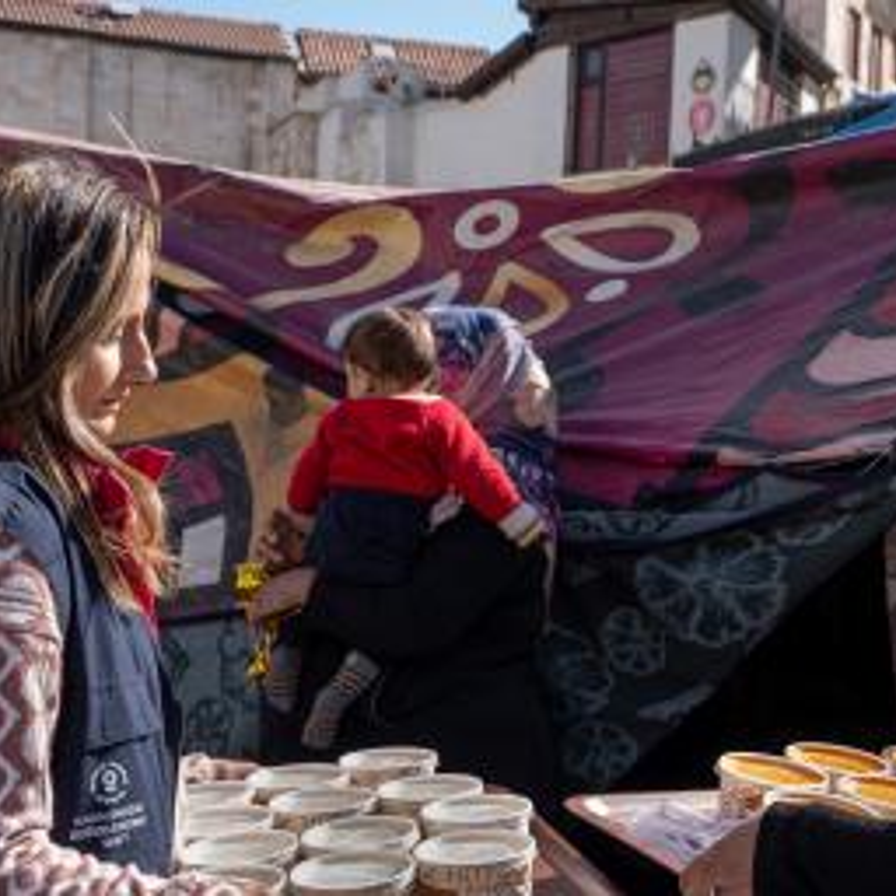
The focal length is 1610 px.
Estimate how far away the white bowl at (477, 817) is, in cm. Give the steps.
Opposite edges: (420, 816), (534, 812)
Physical span ≈ 15.6 cm
Span in the image = √((534 - 420)² + (816 - 812)²) = 114 px
Depth = focal length · physical span / span in the image = 1610 · 15.6 / 114 = 220.3 cm
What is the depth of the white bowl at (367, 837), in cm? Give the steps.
Opposite edges: (299, 836), (420, 831)
Physical span ≈ 16.0 cm
Span in the image = √((420 - 299)² + (836 - 831)²) = 121 px
Depth = focal length · physical span / span in the image = 1610 · 16.0 / 121 = 212.9 cm
